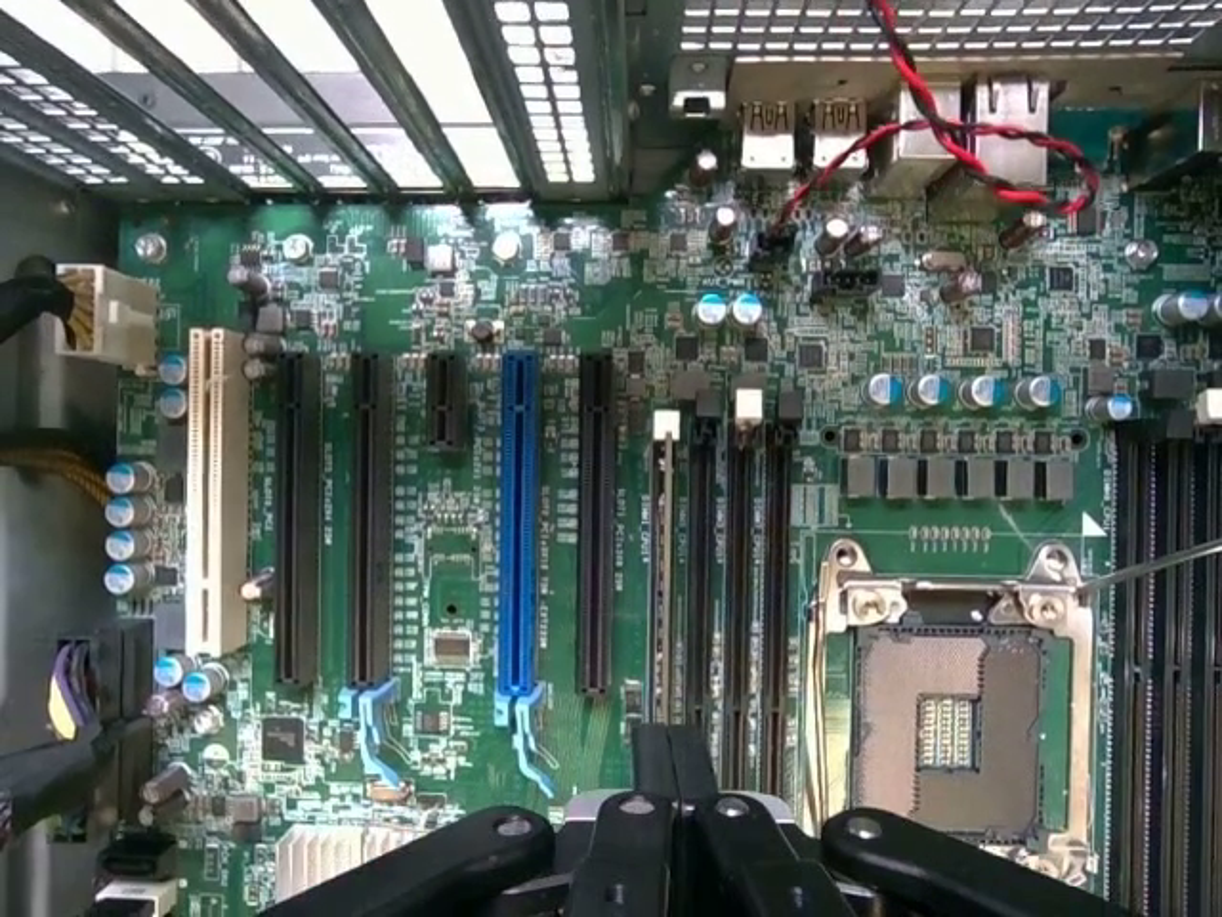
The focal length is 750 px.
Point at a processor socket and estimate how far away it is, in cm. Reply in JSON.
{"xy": [955, 707], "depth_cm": 20.3}
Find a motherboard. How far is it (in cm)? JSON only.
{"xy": [478, 633], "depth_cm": 20.8}
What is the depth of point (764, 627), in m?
0.204
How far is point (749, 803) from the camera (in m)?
0.104
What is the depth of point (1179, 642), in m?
0.198
